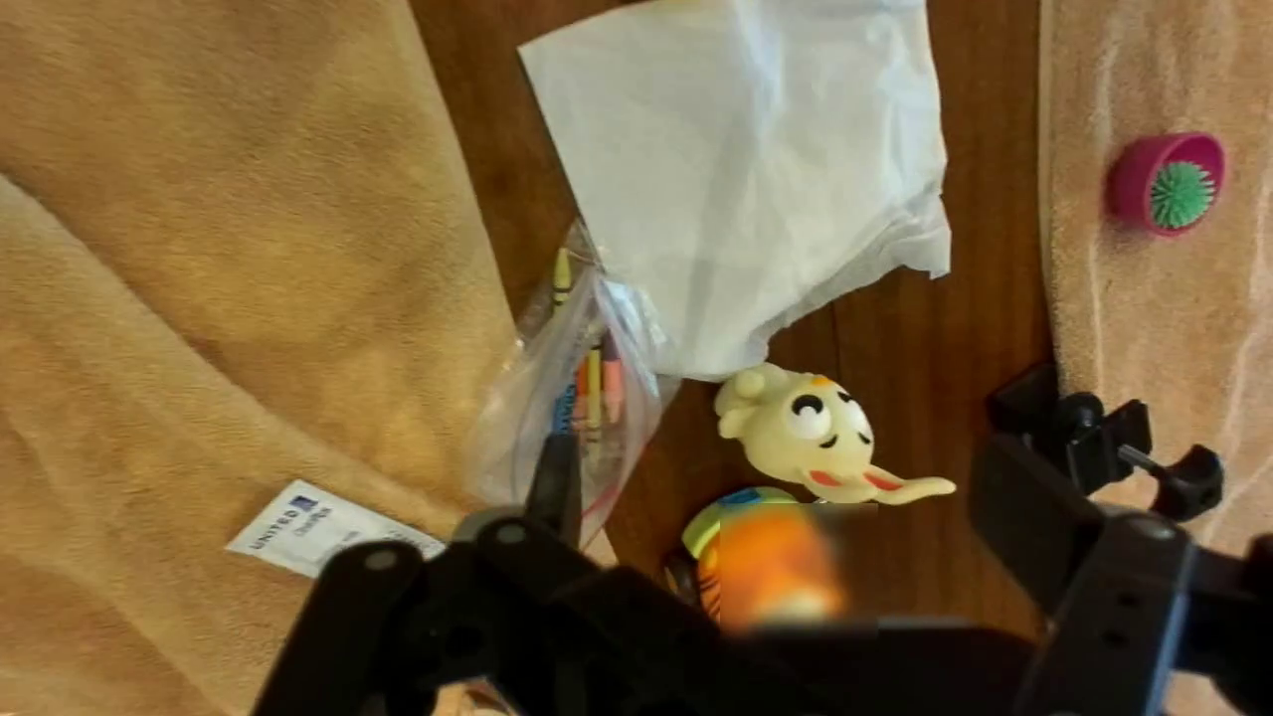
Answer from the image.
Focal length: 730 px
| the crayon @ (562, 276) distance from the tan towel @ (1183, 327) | 17.4 inches |
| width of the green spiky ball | 1.5 inches |
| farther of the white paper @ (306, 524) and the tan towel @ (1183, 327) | The tan towel |
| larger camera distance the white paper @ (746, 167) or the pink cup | The pink cup |
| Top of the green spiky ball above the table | 1.6 inches |
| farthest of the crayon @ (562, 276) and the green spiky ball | The green spiky ball |
